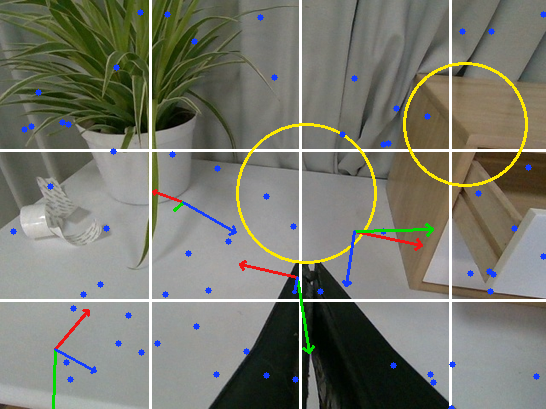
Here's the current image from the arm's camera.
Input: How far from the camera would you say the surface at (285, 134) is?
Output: It's roughly 63.4 cm from the lens.
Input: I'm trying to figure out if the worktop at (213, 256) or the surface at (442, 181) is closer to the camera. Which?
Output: That would be the surface at (442, 181).
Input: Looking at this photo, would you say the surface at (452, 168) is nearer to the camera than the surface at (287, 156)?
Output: yes
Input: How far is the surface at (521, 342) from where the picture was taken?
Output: The surface at (521, 342) sits about 37.0 cm away.
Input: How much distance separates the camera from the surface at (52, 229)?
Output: Maybe 45.1 cm.
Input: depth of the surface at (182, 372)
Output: It's 32.4 cm away.
